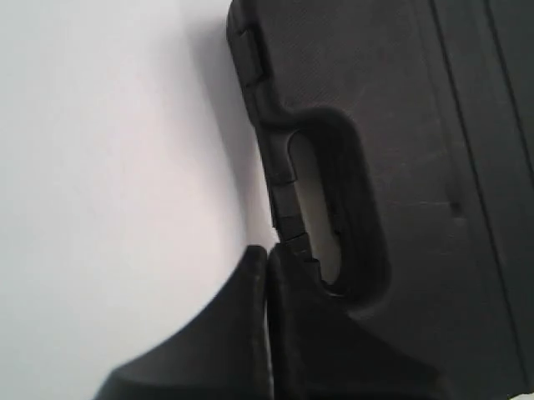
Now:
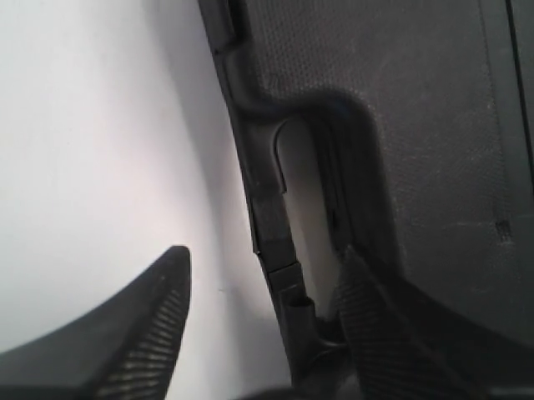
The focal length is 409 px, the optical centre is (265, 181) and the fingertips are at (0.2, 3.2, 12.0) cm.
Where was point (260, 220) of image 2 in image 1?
[278, 201]
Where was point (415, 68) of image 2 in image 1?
[384, 95]
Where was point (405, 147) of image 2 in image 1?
[380, 148]
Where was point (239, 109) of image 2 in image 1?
[263, 123]
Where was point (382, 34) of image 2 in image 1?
[361, 74]
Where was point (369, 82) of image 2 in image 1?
[352, 104]
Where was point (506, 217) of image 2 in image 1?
[458, 200]
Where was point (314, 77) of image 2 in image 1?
[315, 100]
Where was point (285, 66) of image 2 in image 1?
[296, 92]
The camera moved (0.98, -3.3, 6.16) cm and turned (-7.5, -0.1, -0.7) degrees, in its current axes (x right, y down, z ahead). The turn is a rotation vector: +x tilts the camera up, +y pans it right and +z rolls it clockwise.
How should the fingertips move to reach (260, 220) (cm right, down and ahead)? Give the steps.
Match in image 1: (278, 201)
Lens distortion: small
With the camera's turn undone = (278, 201) rotated by (7.5, 0.1, 0.7) degrees = (279, 148)
Shift in y = 148 - 220 = -72 px
Pixels from centre = 148 - 181 = -33 px
Depth = (focal length * move down - pixels from centre * move ahead) / shift = (409 * (-3.3) - (-33) * 6.16) / (-72) = (-1349.7 - (-203.28)) / (-72) = -1146.42 / (-72) = 15.9 cm
Right of the camera = (x - centre x) * depth / focal length = (260 - 265) * 15.9 / 409 = -0.2 cm
Down from the camera = (y - centre y) * depth / focal length = (220 - 181) * 15.9 / 409 = 1.5 cm
Offset = (right, down, depth) - fingertips = (-0.2, 1.5, 15.9) - (0.2, 3.2, 12.0) = (-0.4, -1.7, 3.9) cm
Between the fingers? no
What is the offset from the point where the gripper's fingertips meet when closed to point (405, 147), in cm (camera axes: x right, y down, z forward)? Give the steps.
Match in image 1: (380, 148)
Lens distortion: small
With the camera's turn undone = (380, 148) rotated by (7.5, 0.1, 0.7) degrees = (384, 95)
Shift in y = 95 - 147 = -52 px
Pixels from centre = 95 - 181 = -86 px
Depth = (focal length * move down - pixels from centre * move ahead) / shift = (409 * (-3.3) - (-86) * 6.16) / (-52) = (-1349.7 - (-529.76)) / (-52) = -819.94 / (-52) = 15.8 cm
Right of the camera = (x - centre x) * depth / focal length = (405 - 265) * 15.8 / 409 = 5.4 cm
Down from the camera = (y - centre y) * depth / focal length = (147 - 181) * 15.8 / 409 = -1.3 cm
Offset = (right, down, depth) - fingertips = (5.4, -1.3, 15.8) - (0.2, 3.2, 12.0) = (5.2, -4.5, 3.8) cm
Between the fingers? no
